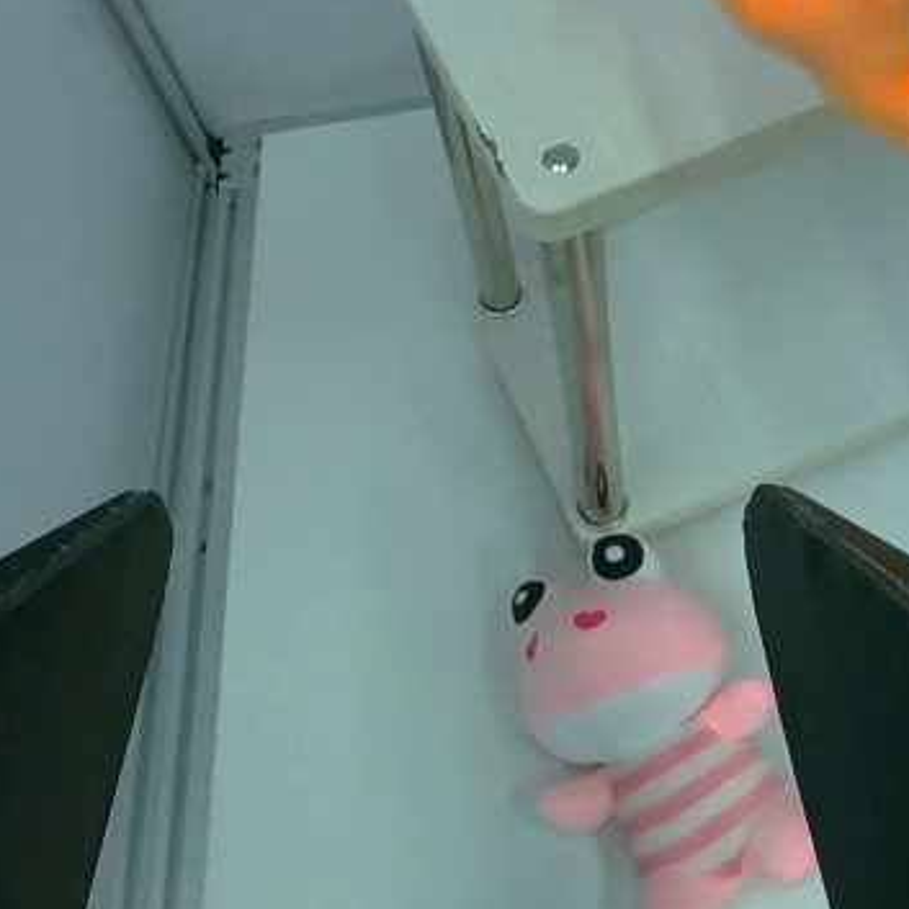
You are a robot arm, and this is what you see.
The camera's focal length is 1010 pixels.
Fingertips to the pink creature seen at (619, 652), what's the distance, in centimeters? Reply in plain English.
The gap between the jaw tips and the pink creature seen at (619, 652) is about 37.5 centimeters.
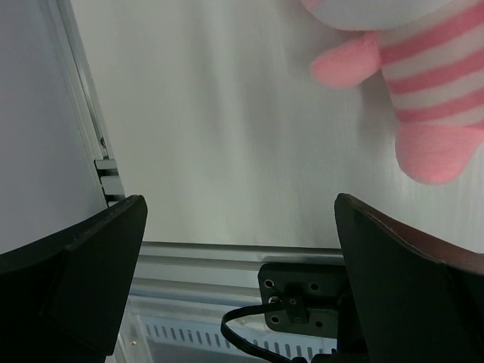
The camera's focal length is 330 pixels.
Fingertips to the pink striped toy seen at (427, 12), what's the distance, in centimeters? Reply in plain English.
The gap between the jaw tips and the pink striped toy seen at (427, 12) is about 12.1 centimeters.
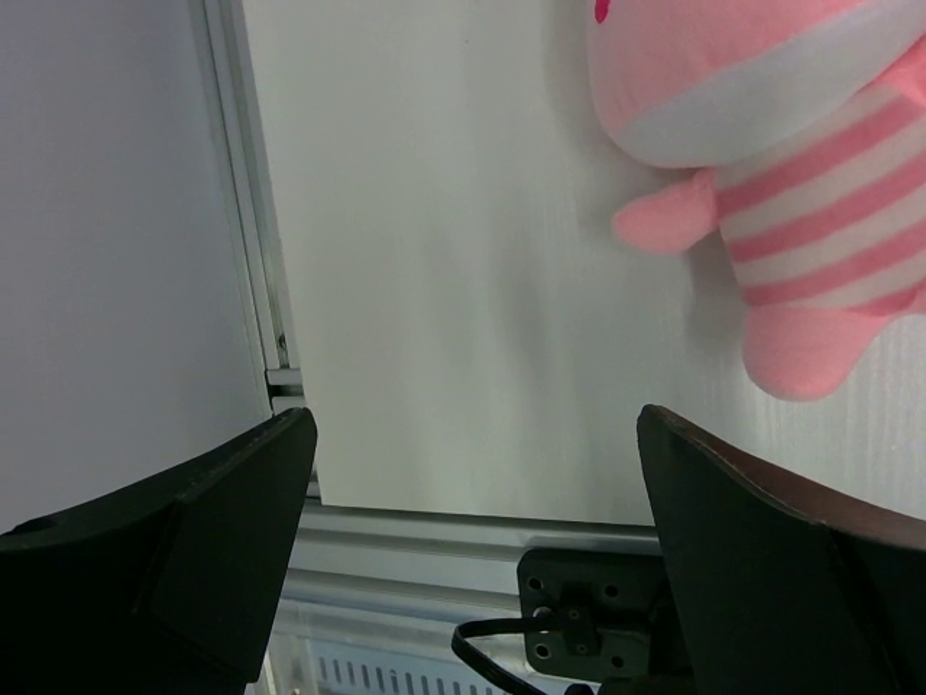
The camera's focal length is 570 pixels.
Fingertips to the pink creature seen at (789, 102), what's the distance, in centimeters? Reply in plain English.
The gap between the jaw tips and the pink creature seen at (789, 102) is about 13.4 centimeters.
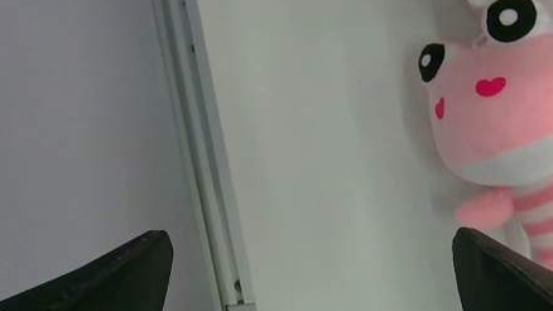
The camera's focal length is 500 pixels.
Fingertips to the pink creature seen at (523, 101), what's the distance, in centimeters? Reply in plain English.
The gap between the jaw tips and the pink creature seen at (523, 101) is about 18.2 centimeters.
